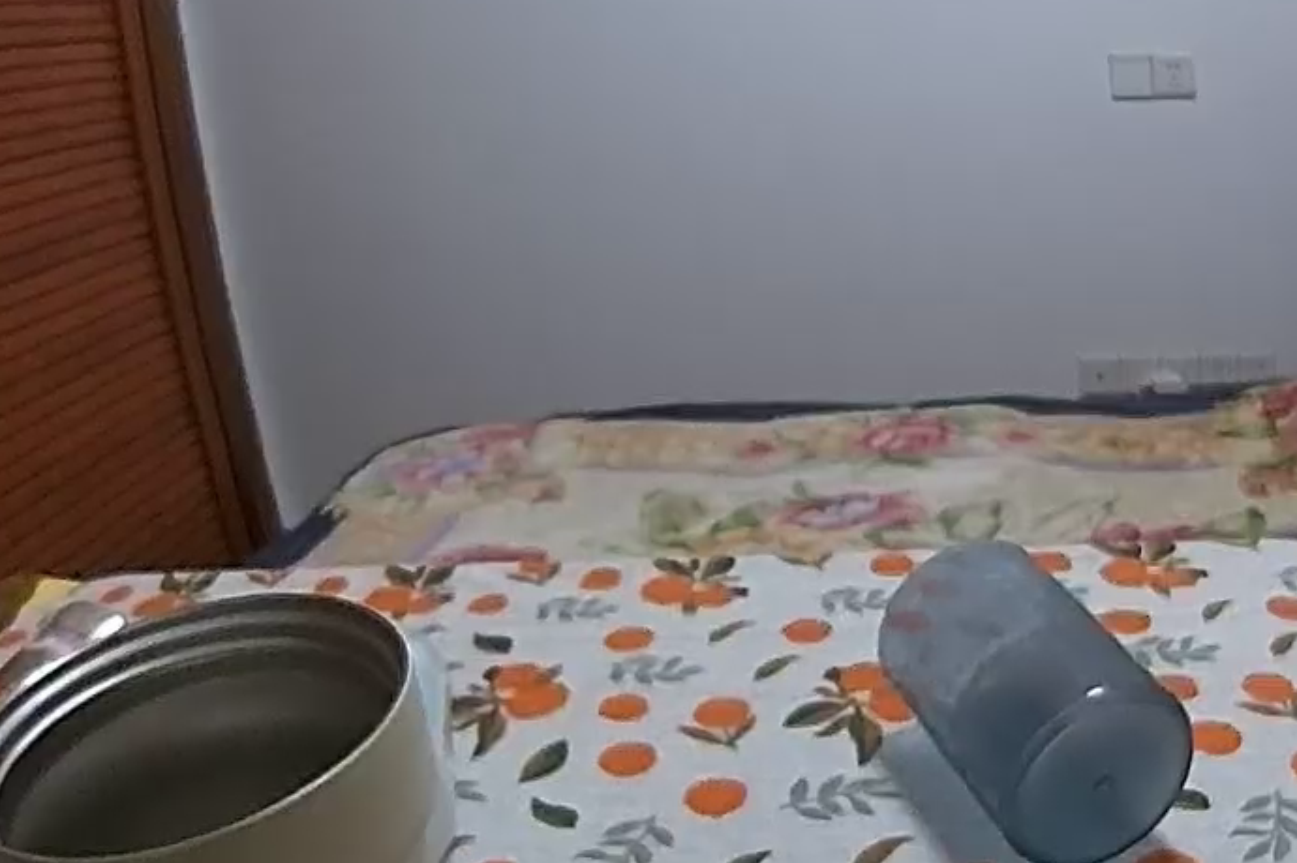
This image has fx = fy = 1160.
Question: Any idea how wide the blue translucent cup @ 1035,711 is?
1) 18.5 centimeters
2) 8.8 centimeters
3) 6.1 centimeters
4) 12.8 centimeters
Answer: 3

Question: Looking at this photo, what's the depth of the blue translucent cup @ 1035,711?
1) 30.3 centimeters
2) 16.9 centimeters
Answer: 1

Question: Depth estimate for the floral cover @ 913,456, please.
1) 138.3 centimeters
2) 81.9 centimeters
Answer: 1

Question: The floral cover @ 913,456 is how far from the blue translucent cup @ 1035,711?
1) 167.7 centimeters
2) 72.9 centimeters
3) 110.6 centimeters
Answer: 3

